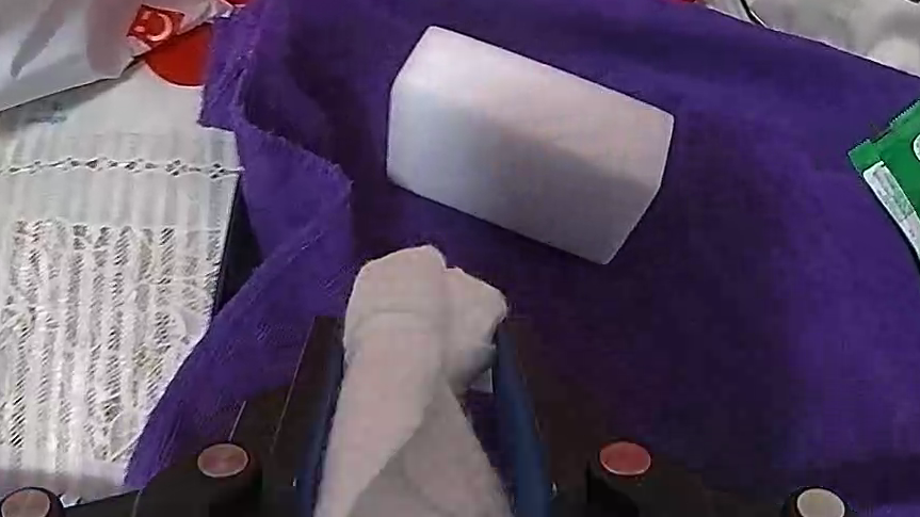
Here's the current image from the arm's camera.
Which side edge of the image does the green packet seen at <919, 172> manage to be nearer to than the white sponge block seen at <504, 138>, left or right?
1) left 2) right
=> 2
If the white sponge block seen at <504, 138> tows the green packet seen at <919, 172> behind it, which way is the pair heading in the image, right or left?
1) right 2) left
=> 2
